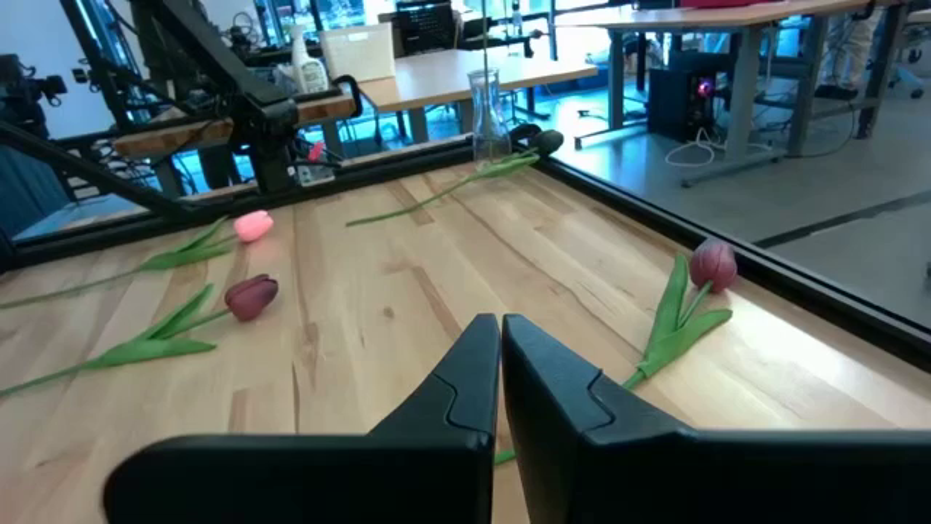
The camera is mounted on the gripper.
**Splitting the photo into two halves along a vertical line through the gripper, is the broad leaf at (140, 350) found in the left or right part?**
left

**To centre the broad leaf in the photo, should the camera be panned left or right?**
left

